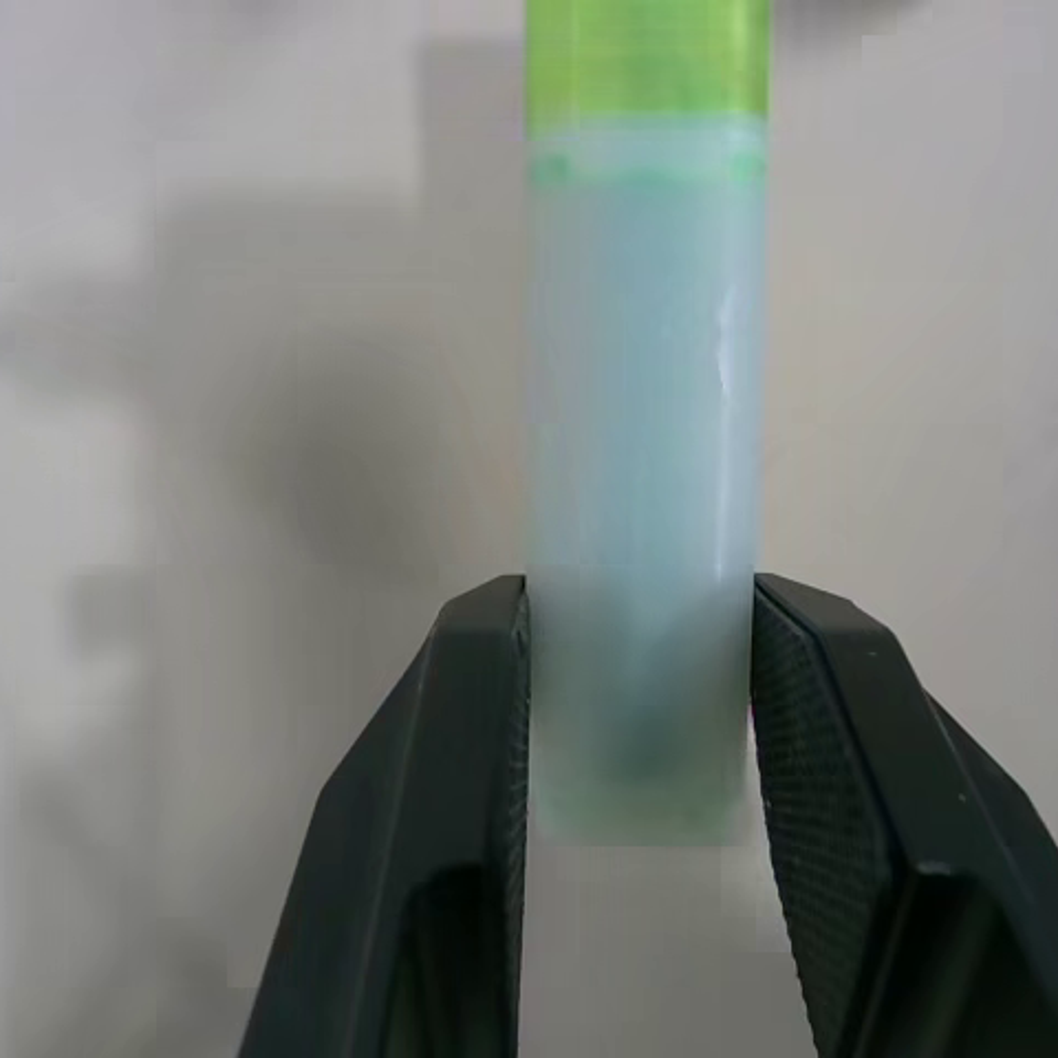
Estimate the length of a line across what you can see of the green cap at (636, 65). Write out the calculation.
Real size: about 2.4 cm
Opposite edges: (527, 65), (768, 65)
Size in pixels = 768 - 527 = 241 px
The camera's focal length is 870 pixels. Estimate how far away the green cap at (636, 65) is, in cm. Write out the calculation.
Depth = focal length * real size / size in pixels = 870 * 2.4 / 241 = 8.7 cm
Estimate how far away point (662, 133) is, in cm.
8.3
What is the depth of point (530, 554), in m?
0.09
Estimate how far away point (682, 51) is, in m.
0.08
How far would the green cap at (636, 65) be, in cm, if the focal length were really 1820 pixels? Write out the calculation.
Depth = focal length * real size / size in pixels = 1820 * 2.4 / 241 = 18.1 cm
